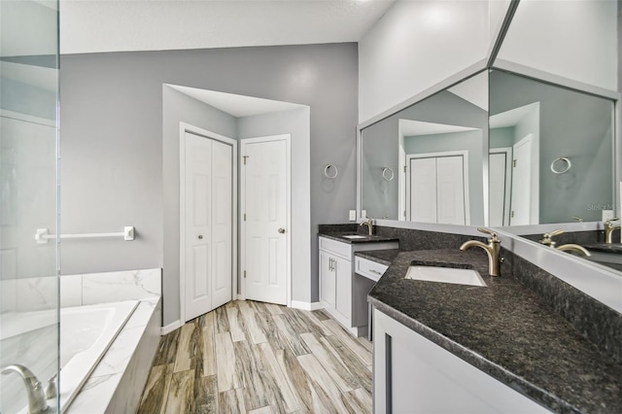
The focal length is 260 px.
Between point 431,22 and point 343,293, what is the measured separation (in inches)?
94.5

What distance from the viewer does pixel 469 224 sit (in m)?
1.81

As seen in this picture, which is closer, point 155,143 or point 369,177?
point 155,143

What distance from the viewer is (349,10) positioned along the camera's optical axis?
2.49 meters

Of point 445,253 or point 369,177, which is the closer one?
point 445,253

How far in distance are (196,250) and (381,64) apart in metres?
2.77

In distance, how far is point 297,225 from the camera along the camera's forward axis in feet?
10.1

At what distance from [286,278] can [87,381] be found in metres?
2.06

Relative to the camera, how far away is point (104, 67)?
7.80 ft

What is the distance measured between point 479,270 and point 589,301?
2.31 feet

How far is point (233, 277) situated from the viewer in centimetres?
330

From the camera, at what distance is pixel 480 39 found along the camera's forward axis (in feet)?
5.37

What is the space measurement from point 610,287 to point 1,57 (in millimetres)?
1673

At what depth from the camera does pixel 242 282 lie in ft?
10.9

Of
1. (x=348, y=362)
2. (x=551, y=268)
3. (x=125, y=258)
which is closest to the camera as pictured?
(x=551, y=268)

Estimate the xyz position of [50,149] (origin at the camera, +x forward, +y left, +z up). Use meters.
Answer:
(0.94, 0.94, 0.21)

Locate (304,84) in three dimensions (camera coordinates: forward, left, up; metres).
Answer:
(3.03, 0.07, 1.43)

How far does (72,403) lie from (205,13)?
107 inches

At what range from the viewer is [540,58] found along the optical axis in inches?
38.6

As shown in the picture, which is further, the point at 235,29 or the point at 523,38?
the point at 235,29

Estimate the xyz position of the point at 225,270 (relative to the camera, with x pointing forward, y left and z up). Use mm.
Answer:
(3213, 1047, -783)

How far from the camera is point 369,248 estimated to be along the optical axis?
8.11 feet

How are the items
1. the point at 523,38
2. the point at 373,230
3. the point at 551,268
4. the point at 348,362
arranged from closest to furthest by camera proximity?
the point at 551,268 < the point at 523,38 < the point at 348,362 < the point at 373,230
